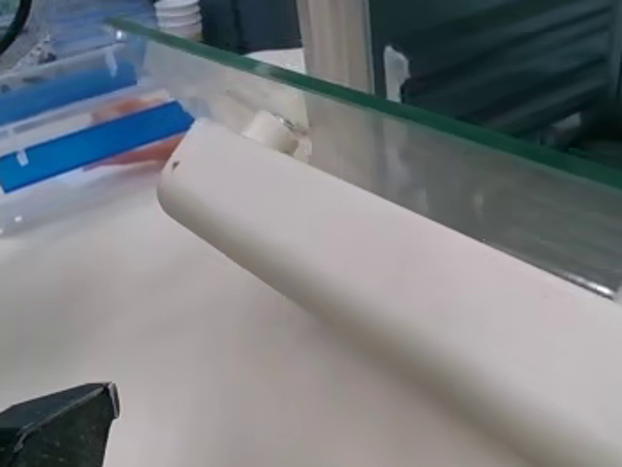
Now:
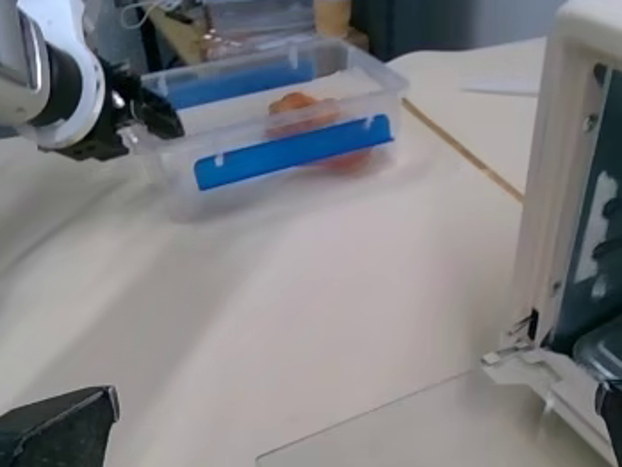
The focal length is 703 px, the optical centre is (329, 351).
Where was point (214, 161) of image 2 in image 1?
[17, 158]
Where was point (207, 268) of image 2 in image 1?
[26, 276]
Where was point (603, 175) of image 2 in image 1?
[389, 49]
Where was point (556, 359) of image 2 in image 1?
hidden
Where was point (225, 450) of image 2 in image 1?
hidden
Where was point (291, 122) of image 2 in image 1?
[101, 109]
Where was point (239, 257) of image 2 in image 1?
[63, 261]
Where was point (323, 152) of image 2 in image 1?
[144, 140]
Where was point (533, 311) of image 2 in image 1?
hidden
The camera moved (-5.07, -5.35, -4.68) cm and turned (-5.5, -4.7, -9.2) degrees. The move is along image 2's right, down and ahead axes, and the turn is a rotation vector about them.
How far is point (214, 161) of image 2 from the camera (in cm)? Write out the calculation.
In image 1: (17, 158)
Lens distortion: small
Without the rotation = (17, 158) rotated by (5.5, 4.7, 9.2) degrees = (114, 47)
Parallax in y = 47 − 161 = -114 px
Pixels from centre = 47 − 351 = -304 px
Depth = (focal length × move down − pixels from centre × move ahead) ÷ parallax = (703 × (-5.35) − (-304) × (-4.68)) ÷ (-114) = (-3761.05 − 1422.72) ÷ (-114) = -5183.77 ÷ (-114) = 45.5 cm
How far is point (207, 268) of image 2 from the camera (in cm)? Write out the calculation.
In image 1: (26, 276)
Lens distortion: small
Without the rotation = (26, 276) rotated by (5.5, 4.7, 9.2) degrees = (108, 168)
Parallax in y = 168 − 268 = -100 px
Pixels from centre = 168 − 351 = -183 px
Depth = (focal length × move down − pixels from centre × move ahead) ÷ parallax = (703 × (-5.35) − (-183) × (-4.68)) ÷ (-100) = (-3761.05 − 856.44) ÷ (-100) = -4617.49 ÷ (-100) = 46.2 cm
